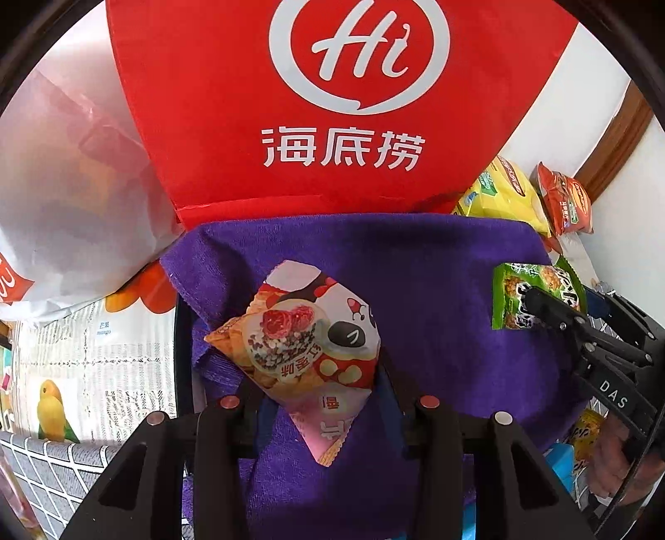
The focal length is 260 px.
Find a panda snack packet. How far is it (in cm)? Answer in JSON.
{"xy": [306, 340], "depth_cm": 7.8}
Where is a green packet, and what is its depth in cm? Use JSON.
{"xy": [513, 278], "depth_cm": 16.4}
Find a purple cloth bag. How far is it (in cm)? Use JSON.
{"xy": [421, 271], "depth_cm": 20.0}
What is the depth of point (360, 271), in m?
0.192
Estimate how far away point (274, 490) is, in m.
0.117
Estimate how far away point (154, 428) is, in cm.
5.7
